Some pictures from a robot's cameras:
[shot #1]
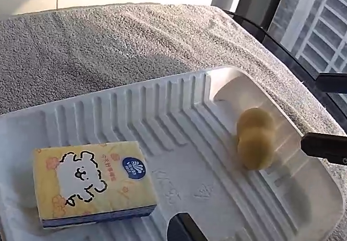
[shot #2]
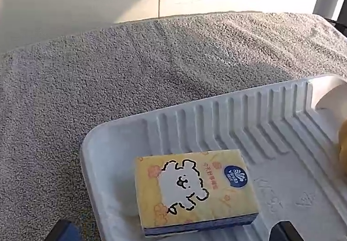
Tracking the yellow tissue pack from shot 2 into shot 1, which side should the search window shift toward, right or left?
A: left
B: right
A
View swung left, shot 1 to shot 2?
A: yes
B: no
A
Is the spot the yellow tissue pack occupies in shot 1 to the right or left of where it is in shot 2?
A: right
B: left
B
